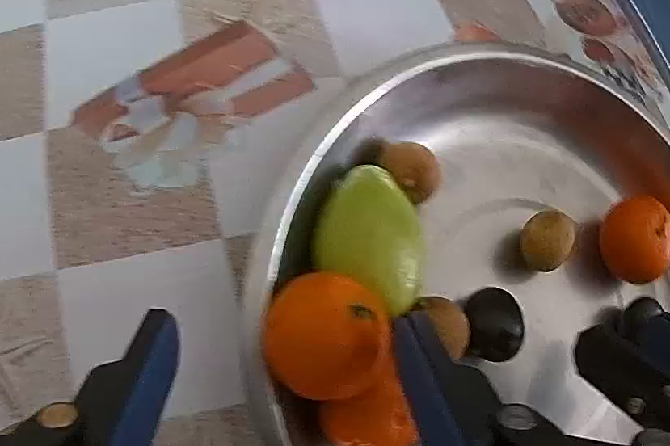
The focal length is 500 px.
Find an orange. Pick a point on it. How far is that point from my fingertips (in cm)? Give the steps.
Where the fingertips would meet: pixel (280, 318), depth ≈ 13.1 cm
Orange: pixel (324, 326), depth ≈ 12.7 cm
Forward = object depth - fingertip depth = 12.7 - 13.1 = -0.4 cm
Right of the fingertips ≈ 1.2 cm
Down from the fingertips ≈ 0.1 cm
Total distance = √(forward² + right² + down²) = √((-0.4)² + 1.2² + 0.1²) = 1.3 cm
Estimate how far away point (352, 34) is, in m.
0.23
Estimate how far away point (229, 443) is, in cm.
16.0
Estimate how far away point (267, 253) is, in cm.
15.4
